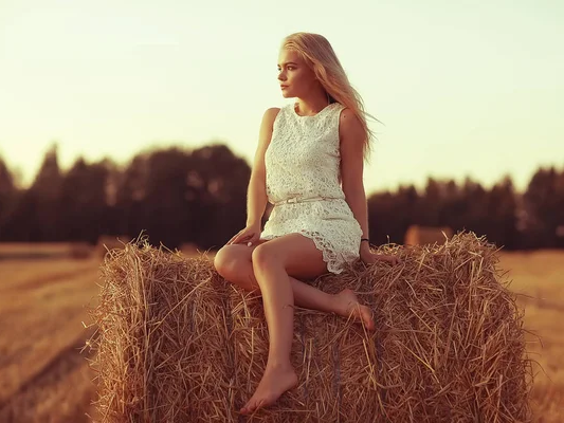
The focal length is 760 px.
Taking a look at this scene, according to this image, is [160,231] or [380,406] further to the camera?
[160,231]

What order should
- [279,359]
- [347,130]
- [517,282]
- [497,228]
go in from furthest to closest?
[497,228]
[517,282]
[347,130]
[279,359]

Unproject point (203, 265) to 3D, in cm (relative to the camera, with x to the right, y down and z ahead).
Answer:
(-35, 24, 335)

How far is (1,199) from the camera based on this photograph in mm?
26700

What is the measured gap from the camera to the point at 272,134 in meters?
3.79

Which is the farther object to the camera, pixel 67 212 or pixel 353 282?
pixel 67 212

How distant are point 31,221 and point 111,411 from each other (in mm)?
24607

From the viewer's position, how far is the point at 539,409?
4354 millimetres

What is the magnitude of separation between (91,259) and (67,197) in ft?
16.5

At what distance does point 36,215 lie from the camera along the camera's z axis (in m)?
26.1

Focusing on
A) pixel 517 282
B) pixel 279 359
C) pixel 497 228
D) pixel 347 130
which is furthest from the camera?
pixel 497 228

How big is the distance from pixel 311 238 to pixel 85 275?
12930mm

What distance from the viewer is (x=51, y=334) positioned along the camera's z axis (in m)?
7.60

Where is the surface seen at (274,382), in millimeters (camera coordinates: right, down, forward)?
(-29, 671, 2975)

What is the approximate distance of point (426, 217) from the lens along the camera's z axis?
23.7m

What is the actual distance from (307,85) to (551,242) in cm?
2121

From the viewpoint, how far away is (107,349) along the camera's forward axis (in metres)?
3.21

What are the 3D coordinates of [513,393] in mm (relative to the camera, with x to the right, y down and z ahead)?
(982, 774, 3200)

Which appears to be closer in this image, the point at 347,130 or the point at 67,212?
the point at 347,130

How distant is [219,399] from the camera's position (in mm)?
3051

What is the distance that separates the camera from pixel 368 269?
11.1 ft

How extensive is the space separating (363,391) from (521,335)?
746 mm

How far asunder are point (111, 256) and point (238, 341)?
2.26 ft
